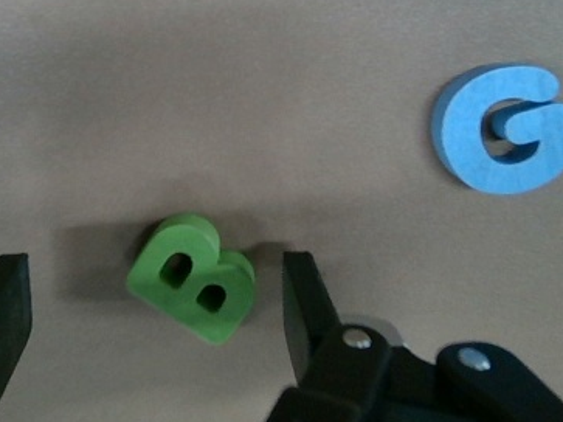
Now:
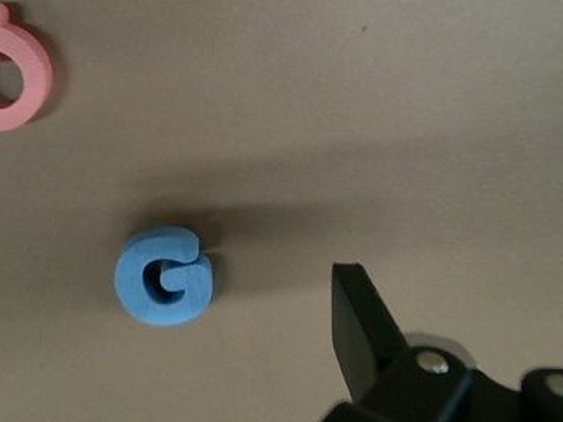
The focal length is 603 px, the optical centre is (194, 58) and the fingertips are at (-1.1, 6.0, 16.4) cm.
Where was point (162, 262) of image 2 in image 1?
[510, 102]
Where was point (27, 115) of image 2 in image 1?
out of view
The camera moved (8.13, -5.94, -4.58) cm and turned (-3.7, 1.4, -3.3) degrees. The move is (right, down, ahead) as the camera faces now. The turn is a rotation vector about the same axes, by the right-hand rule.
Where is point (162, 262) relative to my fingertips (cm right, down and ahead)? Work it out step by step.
In image 1: (510, 102)
Lens distortion: small
Without the rotation = (510, 102) rotated by (3.7, -1.4, 3.3) degrees = (489, 80)
Disparity in x = 489 − 162 = 327 px
Pixels from centre = 489 − 194 = 295 px
Depth = (focal length × move right − pixels from centre × move ahead) / disparity = (603 × 8.13 − 295 × (-4.58)) / 327 = (4902.39 − (-1351.1)) / 327 = 6253.49 / 327 = 19.1 cm
Right of the camera = (x − centre x) × depth / focal length = (162 − 194) × 19.1 / 603 = -1.0 cm
Down from the camera = (y − centre y) × depth / focal length = (262 − 58) × 19.1 / 603 = 6.5 cm
From the fingertips = (right, down, depth) − fingertips = (-1.0, 6.5, 19.1) − (-1.1, 6.0, 16.4) = (0.1, 0.5, 2.7) cm
Is that point where the fingertips would close? no
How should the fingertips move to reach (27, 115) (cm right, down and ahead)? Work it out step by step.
In image 1: out of view, so can't triangulate
Depth ≈ 18.4 cm
Right of the camera = (x − centre x) × depth / focal length = (27 − 194) × 18.4 / 603 = -5.1 cm
Down from the camera = (y − centre y) × depth / focal length = (115 − 58) × 18.4 / 603 = 1.7 cm
From the fingertips = (right, down, depth) − fingertips = (-5.1, 1.7, 18.4) − (-1.1, 6.0, 16.4) = (-4.0, -4.3, 2.0) cm
Is that point where the fingertips would close? no
